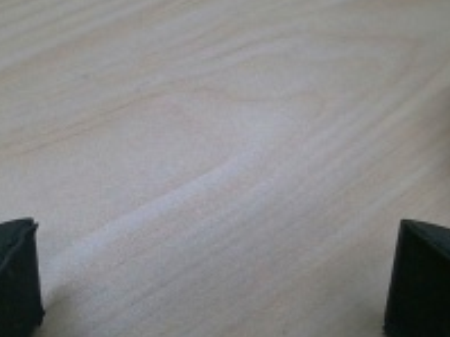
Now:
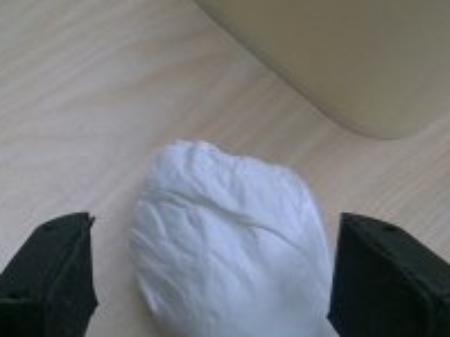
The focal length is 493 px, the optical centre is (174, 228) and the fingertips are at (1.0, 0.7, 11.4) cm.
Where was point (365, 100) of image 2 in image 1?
out of view
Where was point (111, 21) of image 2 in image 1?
out of view
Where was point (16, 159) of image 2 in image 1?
[296, 53]
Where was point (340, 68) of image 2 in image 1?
out of view
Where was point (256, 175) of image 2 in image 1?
out of view
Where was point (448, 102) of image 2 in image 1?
out of view
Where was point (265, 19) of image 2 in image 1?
out of view
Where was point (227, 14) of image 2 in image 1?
out of view
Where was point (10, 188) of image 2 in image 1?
[293, 81]
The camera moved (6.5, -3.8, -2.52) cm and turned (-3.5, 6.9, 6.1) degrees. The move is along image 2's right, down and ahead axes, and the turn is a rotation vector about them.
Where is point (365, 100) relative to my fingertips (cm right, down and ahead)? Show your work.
Match in image 1: out of view, so can't triangulate
Estimated depth ~ 16.5 cm
Right of the camera = (x - centre x) * depth / focal length = (365 - 174) * 16.5 / 493 = 6.4 cm
Down from the camera = (y - centre y) * depth / focal length = (100 - 228) * 16.5 / 493 = -4.3 cm
Offset = (right, down, depth) - fingertips = (6.4, -4.3, 16.5) - (1.0, 0.7, 11.4) = (5.4, -5.0, 5.1) cm
If I closed now, would that point be between the fingertips? no
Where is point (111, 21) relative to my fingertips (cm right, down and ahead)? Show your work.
Match in image 1: out of view, so can't triangulate
Estimated depth ~ 19.5 cm
Right of the camera = (x - centre x) * depth / focal length = (111 - 174) * 19.5 / 493 = -2.5 cm
Down from the camera = (y - centre y) * depth / focal length = (21 - 228) * 19.5 / 493 = -8.2 cm
Offset = (right, down, depth) - fingertips = (-2.5, -8.2, 19.5) - (1.0, 0.7, 11.4) = (-3.5, -8.9, 8.1) cm
If I closed now, would that point be between the fingertips? no
